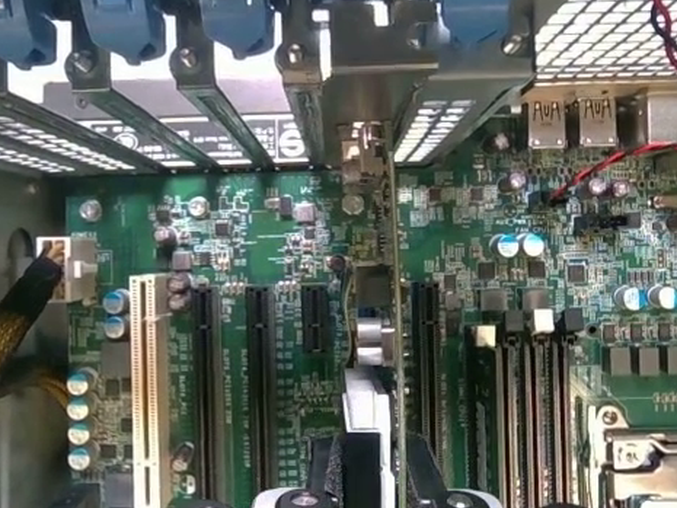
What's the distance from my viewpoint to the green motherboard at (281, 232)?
The depth is 218 millimeters.
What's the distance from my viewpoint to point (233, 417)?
The depth is 217 millimeters.
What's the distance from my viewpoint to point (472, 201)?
The depth is 217 millimeters.
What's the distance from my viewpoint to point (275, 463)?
The depth is 217 millimeters.
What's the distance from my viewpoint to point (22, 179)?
The depth is 201 millimeters.
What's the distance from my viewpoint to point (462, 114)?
The depth is 134 millimeters.
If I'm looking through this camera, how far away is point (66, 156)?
The depth is 174 millimeters.
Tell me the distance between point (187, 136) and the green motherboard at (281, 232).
roughly 65 millimeters
